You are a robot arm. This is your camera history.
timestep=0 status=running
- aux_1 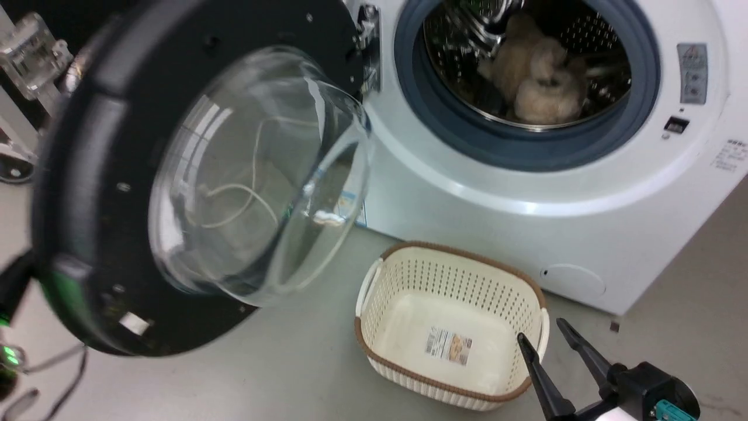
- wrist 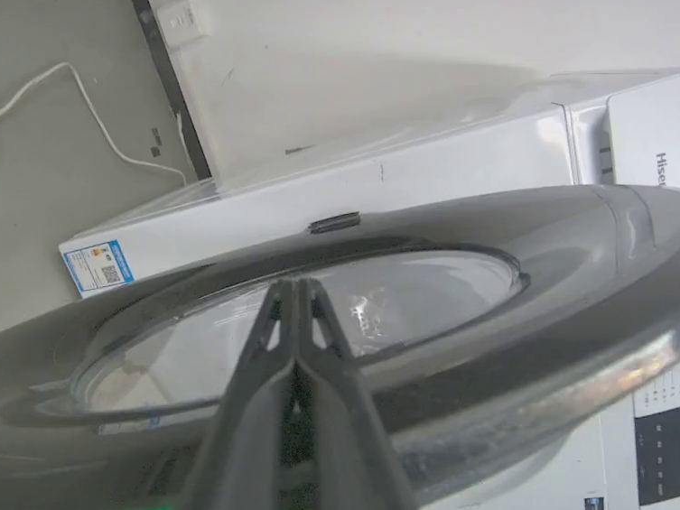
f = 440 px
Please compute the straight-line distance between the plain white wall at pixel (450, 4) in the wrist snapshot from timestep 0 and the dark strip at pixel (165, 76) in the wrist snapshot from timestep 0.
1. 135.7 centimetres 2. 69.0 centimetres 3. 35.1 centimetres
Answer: 2.
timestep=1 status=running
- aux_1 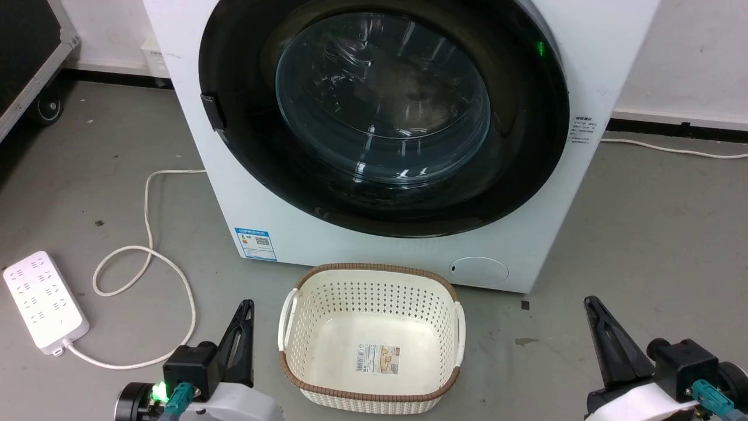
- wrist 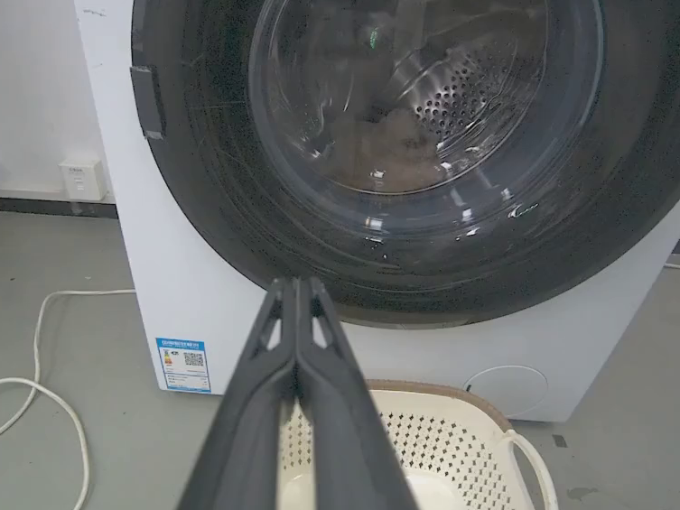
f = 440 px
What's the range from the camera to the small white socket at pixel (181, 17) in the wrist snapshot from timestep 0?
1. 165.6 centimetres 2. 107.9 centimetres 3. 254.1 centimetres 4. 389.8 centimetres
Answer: 2.
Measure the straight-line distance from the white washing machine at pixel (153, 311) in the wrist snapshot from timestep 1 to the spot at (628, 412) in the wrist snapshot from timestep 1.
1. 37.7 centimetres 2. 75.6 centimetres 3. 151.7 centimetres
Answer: 2.
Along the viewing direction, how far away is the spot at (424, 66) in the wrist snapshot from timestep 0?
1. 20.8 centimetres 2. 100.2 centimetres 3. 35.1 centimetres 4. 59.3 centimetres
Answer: 2.
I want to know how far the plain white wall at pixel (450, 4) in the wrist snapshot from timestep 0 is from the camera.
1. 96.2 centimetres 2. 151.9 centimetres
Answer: 1.
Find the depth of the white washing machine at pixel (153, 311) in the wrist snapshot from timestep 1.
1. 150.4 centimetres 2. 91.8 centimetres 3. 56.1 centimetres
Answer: 3.
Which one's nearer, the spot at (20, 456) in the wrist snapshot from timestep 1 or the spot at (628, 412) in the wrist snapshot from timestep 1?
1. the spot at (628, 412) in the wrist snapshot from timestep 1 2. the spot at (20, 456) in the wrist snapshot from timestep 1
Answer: 2.
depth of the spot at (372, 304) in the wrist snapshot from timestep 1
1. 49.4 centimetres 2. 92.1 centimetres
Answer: 1.
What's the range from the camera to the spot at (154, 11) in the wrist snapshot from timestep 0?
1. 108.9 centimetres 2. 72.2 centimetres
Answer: 1.
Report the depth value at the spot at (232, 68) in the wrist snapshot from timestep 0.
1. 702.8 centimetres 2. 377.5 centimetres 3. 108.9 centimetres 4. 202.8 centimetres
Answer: 3.
